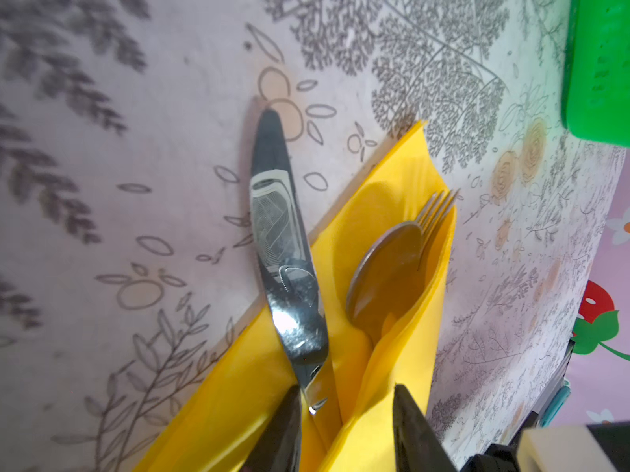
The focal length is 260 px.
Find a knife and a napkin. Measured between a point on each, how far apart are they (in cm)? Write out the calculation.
Knife: at (280, 245), depth ≈ 7.7 cm
Napkin: at (235, 400), depth ≈ 7.7 cm
Gap in the image plane ≈ 4.5 cm
Depth gap = 7.7 - 7.7 = 0.0 cm
Total distance = sqrt(gap in the image plane^2 + depth gap^2) = sqrt(4.5^2 + 0.0^2) = 4.5 cm
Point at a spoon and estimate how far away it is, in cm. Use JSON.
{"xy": [386, 273], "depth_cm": 10.3}
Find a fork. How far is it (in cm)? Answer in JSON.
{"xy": [436, 209], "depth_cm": 11.6}
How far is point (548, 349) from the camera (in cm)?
40.4
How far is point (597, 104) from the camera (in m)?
0.17
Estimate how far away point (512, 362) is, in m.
0.28
